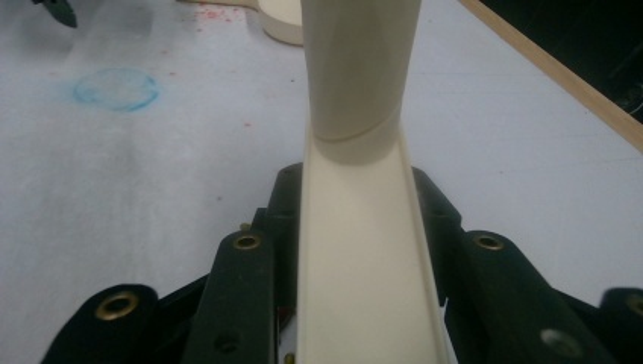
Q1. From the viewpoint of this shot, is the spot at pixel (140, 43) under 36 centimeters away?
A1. yes

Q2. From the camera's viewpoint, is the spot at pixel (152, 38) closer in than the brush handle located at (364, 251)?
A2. no

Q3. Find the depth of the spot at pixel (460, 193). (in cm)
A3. approx. 20.2 centimeters

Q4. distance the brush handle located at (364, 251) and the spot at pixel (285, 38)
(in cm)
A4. approx. 24.8 centimeters

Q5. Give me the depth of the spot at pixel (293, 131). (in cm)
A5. approx. 21.2 centimeters

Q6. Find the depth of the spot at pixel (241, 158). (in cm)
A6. approx. 18.8 centimeters

